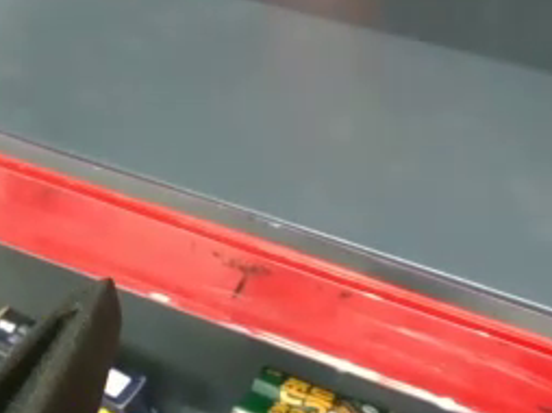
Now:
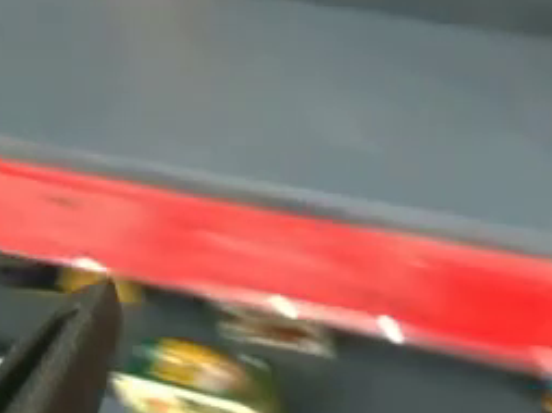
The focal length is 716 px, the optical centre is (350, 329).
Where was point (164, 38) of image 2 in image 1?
[353, 90]
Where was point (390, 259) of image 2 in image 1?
out of view
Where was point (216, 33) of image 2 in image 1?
[409, 90]
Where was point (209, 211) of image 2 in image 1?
[396, 298]
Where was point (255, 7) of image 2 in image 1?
[450, 64]
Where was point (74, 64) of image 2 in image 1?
[260, 111]
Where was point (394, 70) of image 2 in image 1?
out of view
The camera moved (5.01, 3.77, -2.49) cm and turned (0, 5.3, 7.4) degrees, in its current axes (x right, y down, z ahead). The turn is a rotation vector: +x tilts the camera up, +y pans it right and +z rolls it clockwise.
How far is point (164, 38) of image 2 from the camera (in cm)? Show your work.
Same point in image 1: (353, 90)
Lens distortion: small
Without the rotation = (353, 90) rotated by (0, -5.3, -7.4) degrees = (256, 94)
Disparity in x = 256 − 164 = 92 px
Pixels from centre = 256 − 350 = -94 px
Depth = (focal length × move right − pixels from centre × move ahead) / disparity = (716 × 5.01 − (-94) × (-2.49)) / 92 = (3587.16 − 234.06) / 92 = 3353.1 / 92 = 36.4 cm
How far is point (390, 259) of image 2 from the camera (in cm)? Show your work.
Same point in image 1: out of view, so can't triangulate
Estimated depth ≈ 29.7 cm
